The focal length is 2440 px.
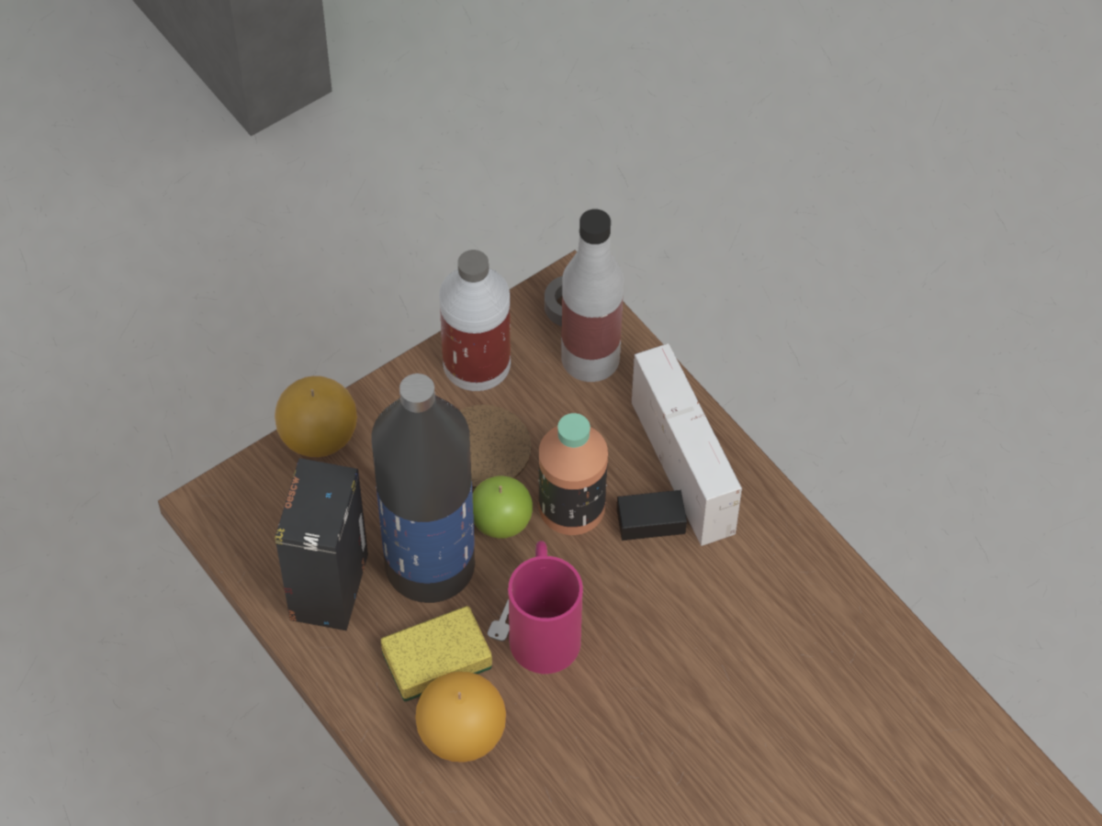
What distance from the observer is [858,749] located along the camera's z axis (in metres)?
2.273

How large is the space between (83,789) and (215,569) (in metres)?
0.814

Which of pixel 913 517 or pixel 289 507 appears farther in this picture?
pixel 913 517

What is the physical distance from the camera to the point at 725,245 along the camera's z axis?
139.24 inches

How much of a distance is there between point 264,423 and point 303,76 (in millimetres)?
568

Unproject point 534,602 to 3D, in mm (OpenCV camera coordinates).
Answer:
(-15, 181, 2327)

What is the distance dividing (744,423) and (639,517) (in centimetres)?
101.6

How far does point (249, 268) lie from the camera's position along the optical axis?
351.0 centimetres

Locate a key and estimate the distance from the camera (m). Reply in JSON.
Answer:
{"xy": [500, 627], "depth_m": 2.336}

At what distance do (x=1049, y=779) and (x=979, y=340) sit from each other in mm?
1280

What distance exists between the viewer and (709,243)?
353.8 cm

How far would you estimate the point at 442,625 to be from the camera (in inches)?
90.85

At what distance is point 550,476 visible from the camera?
2.318 m

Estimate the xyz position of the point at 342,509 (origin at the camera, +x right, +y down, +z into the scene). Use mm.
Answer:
(-190, 88, 2221)

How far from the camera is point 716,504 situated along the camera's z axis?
7.642 ft

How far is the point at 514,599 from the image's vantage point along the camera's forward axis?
2.285 metres

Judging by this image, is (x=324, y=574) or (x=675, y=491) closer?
(x=324, y=574)

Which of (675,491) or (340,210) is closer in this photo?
(675,491)
